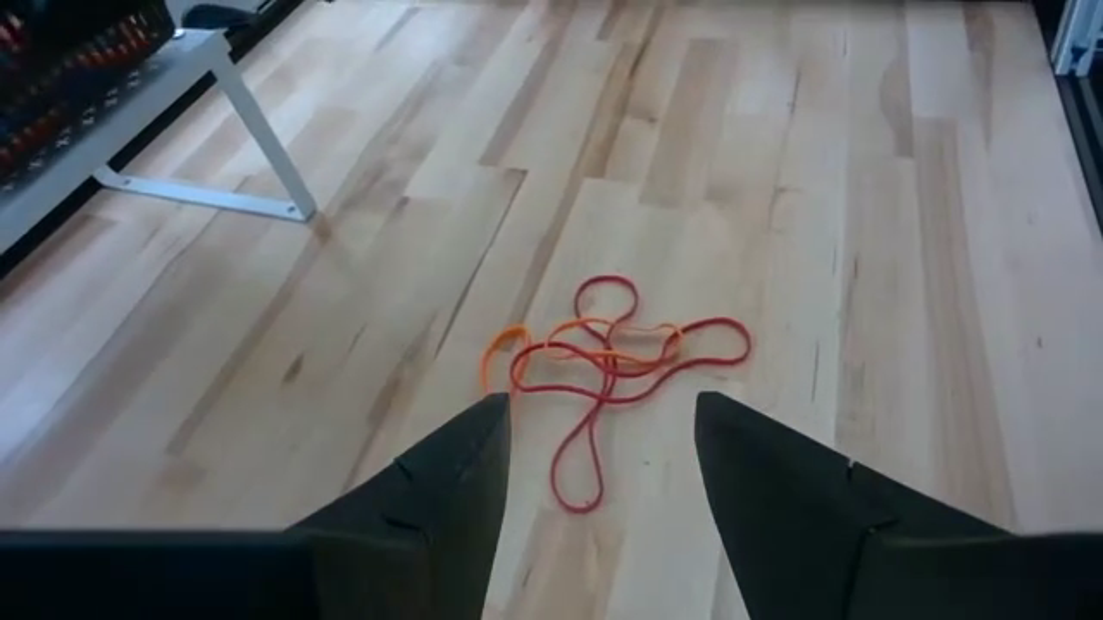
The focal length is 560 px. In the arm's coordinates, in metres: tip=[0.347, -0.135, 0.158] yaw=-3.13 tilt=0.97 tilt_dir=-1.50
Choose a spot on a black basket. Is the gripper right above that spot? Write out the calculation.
Black basket: at (56, 80)
Spot straight below the gripper: (615, 582)
Offset right in the image ≈ -0.244 m
Offset up in the image ≈ 0.191 m
Image right, in the arm's axes = (cos(yaw), sin(yaw)) = (cos(-3.13), sin(-3.13)) = (-1.000, -0.012)
Image up, in the arm's axes = (-sin(yaw), cos(yaw)) = (0.012, -1.000)
Move = offset right × image right + offset up × image up = -0.244 × (-1.000, -0.012) + 0.191 × (0.012, -1.000) = (0.246, -0.188) m
Goal = tip + move = (0.347, -0.135) + (0.246, -0.188) = (0.593, -0.323) m
Length of the move = √(0.246² + (-0.188)²) = 0.310 m
Lined up (within 0.02 m)? 0.310 ≥ 0.02, so no
